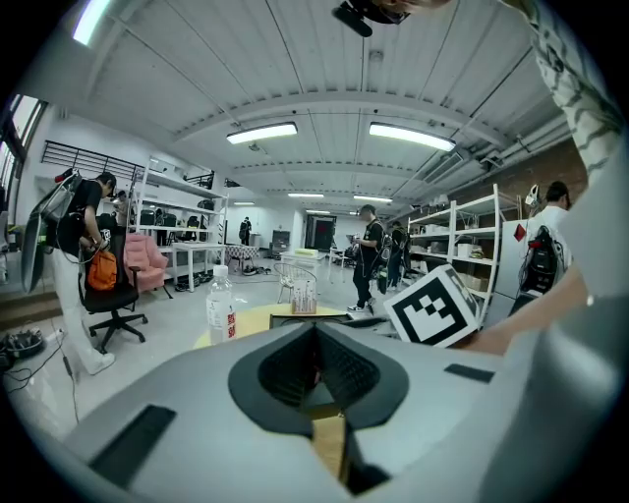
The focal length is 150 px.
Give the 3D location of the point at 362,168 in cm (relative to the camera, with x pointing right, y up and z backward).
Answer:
(110.8, 189.6, -310.0)

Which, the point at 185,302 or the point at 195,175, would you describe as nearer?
the point at 185,302

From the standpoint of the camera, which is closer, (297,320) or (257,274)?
(297,320)

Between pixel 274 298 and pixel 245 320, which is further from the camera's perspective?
pixel 274 298

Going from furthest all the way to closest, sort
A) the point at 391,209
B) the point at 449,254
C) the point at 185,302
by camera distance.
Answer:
the point at 391,209 > the point at 449,254 > the point at 185,302

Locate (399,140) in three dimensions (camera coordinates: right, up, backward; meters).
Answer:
(1.477, 1.899, -2.024)

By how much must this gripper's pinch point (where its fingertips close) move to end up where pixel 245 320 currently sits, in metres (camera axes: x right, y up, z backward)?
(-0.243, -0.188, -0.343)

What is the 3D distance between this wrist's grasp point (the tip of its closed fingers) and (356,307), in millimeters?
2437

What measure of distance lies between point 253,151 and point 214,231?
6.810 feet

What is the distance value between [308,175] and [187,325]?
13.487 feet

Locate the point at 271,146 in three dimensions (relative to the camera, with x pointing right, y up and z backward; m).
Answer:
(-0.887, 2.168, -2.683)

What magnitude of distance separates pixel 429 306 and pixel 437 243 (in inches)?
138.18

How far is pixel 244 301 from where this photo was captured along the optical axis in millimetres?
2096

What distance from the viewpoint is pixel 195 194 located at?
107.48 inches

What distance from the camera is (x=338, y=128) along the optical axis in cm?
201.6

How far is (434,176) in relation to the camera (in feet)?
8.06

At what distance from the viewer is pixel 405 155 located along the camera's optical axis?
7.847 ft

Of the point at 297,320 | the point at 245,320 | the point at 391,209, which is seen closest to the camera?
the point at 297,320

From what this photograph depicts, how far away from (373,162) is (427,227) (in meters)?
1.94

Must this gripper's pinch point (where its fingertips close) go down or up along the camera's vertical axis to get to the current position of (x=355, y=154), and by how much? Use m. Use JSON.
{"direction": "up", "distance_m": 2.057}

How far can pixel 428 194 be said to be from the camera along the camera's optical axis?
3.64 metres

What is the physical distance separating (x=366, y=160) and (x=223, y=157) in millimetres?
3416

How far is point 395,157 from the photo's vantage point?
2544 mm

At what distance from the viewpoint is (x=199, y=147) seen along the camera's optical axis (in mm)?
2437

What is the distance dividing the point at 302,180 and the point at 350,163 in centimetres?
163.2

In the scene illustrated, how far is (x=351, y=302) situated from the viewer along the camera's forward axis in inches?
101.81

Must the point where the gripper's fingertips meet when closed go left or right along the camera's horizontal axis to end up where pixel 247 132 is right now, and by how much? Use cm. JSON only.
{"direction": "left", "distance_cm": 99.6}
